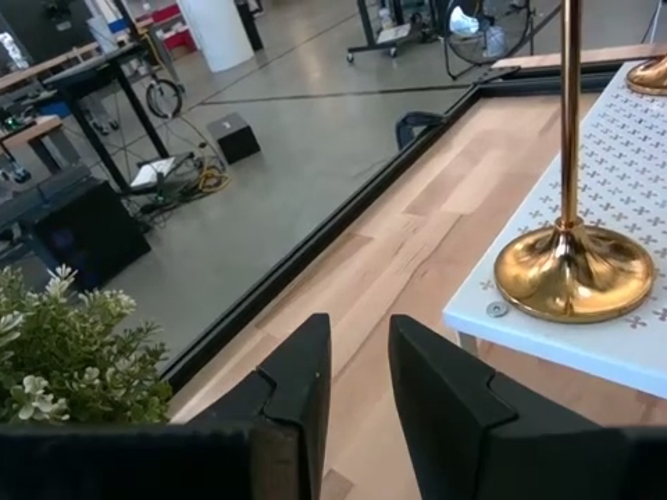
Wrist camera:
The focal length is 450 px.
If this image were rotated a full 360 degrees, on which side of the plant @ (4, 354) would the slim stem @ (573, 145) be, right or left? Right.
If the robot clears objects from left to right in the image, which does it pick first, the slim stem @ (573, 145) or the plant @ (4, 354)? The plant.
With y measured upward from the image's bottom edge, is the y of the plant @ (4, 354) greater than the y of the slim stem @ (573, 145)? No.
